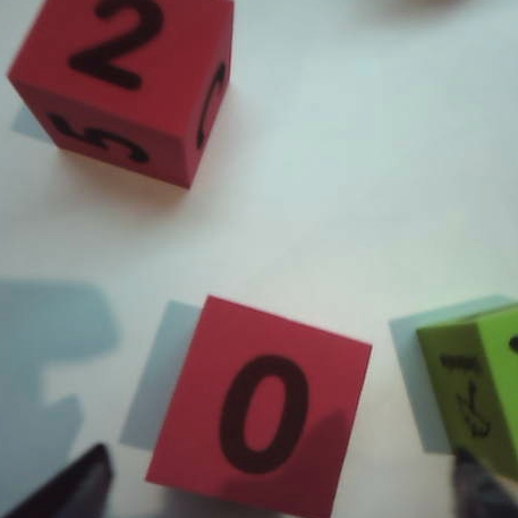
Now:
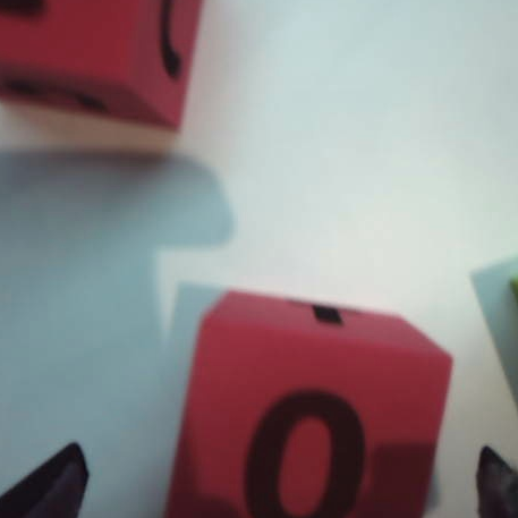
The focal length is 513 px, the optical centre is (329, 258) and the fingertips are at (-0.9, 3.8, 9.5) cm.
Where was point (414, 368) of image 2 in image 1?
[346, 350]
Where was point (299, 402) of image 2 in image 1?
[265, 362]
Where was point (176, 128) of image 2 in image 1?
[188, 189]
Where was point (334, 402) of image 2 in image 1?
[290, 367]
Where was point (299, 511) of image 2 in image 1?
[258, 447]
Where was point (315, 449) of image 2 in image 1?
[273, 399]
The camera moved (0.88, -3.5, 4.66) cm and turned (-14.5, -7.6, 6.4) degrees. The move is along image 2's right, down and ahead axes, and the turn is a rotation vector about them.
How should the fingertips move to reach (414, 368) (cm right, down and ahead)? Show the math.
Match in image 1: (346, 350)
Lens distortion: small
Corrected for the turn = (346, 350) rotated by (14.5, 7.6, -6.4) degrees = (417, 213)
Disparity in y = 213 - 368 = -155 px
Pixels from centre = 213 - 258 = -45 px
Depth = (focal length * move down - pixels from centre * move ahead) / disparity = (513 * (-3.5) - (-45) * 4.66) / (-155) = (-1795.5 - (-209.7)) / (-155) = -1585.8 / (-155) = 10.2 cm
Right of the camera = (x - centre x) * depth / focal length = (414 - 329) * 10.2 / 513 = 1.7 cm
Down from the camera = (y - centre y) * depth / focal length = (368 - 258) * 10.2 / 513 = 2.2 cm
From the fingertips = (right, down, depth) - fingertips = (1.7, 2.2, 10.2) - (-0.9, 3.8, 9.5) = (2.6, -1.6, 0.7) cm
Between the fingers? maybe
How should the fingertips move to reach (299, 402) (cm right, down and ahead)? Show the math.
Match in image 1: (265, 362)
Lens distortion: small
Corrected for the turn = (265, 362) rotated by (14.5, 7.6, -6.4) degrees = (339, 233)
Disparity in y = 233 - 402 = -169 px
Pixels from centre = 233 - 258 = -25 px
Depth = (focal length * move down - pixels from centre * move ahead) / disparity = (513 * (-3.5) - (-25) * 4.66) / (-169) = (-1795.5 - (-116.5)) / (-169) = -1679 / (-169) = 9.9 cm
Right of the camera = (x - centre x) * depth / focal length = (299 - 329) * 9.9 / 513 = -0.6 cm
Down from the camera = (y - centre y) * depth / focal length = (402 - 258) * 9.9 / 513 = 2.8 cm
From the fingertips = (right, down, depth) - fingertips = (-0.6, 2.8, 9.9) - (-0.9, 3.8, 9.5) = (0.3, -1.0, 0.4) cm
Between the fingers? maybe
